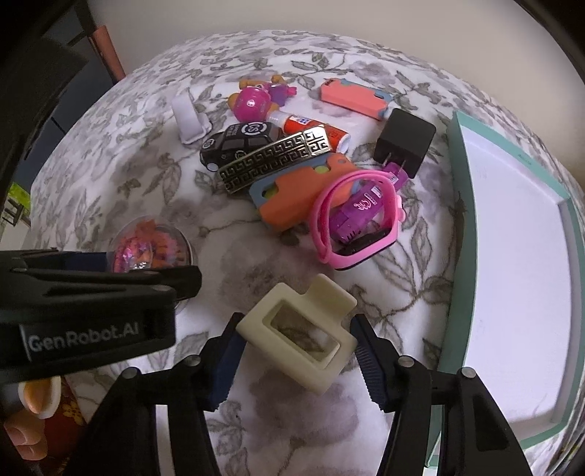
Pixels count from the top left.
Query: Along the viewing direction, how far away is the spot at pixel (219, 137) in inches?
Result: 6.2
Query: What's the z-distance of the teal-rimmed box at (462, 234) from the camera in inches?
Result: 4.9
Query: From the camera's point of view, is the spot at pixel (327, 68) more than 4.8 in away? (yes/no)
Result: Yes
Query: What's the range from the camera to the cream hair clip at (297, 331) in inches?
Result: 4.9
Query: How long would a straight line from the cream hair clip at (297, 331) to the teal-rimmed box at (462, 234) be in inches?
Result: 5.1
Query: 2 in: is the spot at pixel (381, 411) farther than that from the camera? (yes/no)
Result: Yes
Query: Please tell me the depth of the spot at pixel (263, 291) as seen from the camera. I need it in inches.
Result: 5.3
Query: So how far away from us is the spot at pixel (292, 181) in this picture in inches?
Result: 5.4
